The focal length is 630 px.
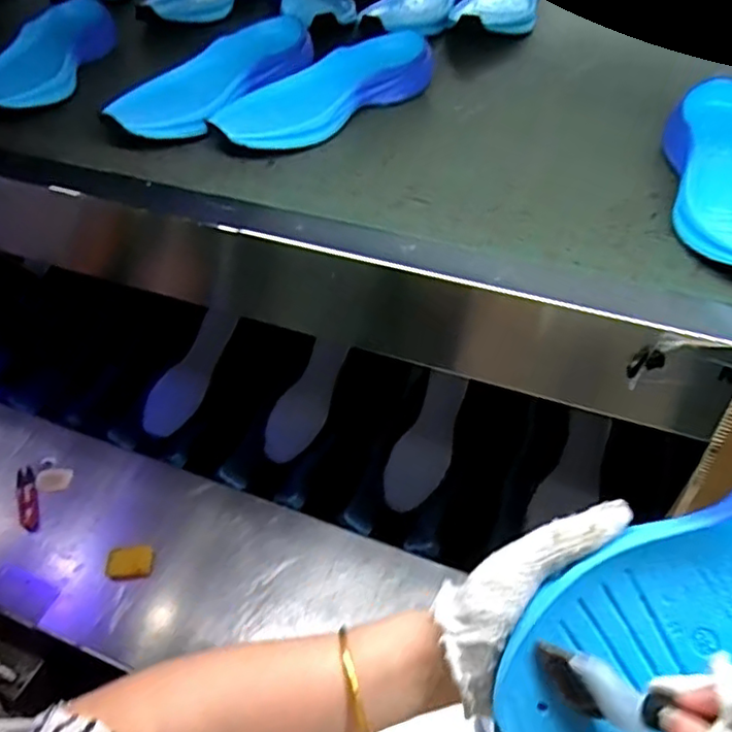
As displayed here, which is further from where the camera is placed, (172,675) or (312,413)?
(312,413)

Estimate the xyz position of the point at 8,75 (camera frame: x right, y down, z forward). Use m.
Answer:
(-0.389, -0.316, 0.685)

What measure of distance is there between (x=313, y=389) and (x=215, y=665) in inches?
24.60

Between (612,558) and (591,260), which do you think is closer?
(612,558)

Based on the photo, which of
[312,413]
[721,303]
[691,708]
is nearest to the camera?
[691,708]

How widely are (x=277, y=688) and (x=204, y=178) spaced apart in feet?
1.40

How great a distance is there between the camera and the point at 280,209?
0.52 m

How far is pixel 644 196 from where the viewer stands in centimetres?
52.0

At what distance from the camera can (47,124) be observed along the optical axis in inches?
27.76

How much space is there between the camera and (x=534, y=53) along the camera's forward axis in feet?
2.54

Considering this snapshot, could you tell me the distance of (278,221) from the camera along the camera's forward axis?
1.676 ft

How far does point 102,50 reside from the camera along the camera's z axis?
78.1 centimetres

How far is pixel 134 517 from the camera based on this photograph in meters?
0.81

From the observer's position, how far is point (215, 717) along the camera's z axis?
319 millimetres

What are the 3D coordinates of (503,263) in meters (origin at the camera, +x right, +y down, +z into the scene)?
(0.100, -0.075, 0.459)

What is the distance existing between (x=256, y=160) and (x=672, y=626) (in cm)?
49.1

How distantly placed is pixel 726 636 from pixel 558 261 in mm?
262

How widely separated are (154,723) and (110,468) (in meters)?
0.61

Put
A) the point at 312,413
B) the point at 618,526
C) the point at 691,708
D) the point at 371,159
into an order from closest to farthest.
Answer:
the point at 691,708 < the point at 618,526 < the point at 371,159 < the point at 312,413

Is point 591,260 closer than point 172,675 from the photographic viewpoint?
No

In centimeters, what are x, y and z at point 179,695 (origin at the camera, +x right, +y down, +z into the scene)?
(-9.6, 17.1, 32.6)

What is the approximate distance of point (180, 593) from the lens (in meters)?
0.74

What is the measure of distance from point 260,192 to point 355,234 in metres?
0.11
